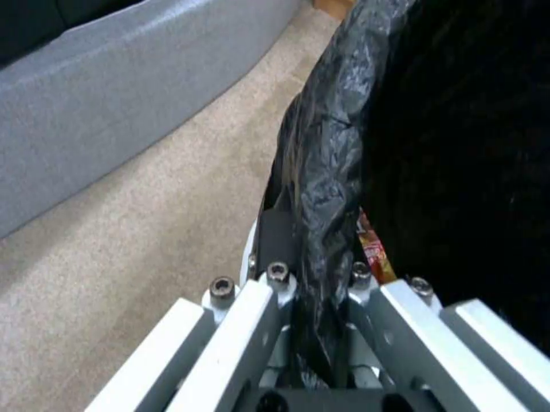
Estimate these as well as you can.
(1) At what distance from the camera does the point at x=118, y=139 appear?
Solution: Depth: 48.9 cm.
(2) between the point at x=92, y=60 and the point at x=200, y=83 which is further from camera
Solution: I'd go with the point at x=200, y=83.
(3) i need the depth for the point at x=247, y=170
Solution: It's 56.2 cm away.
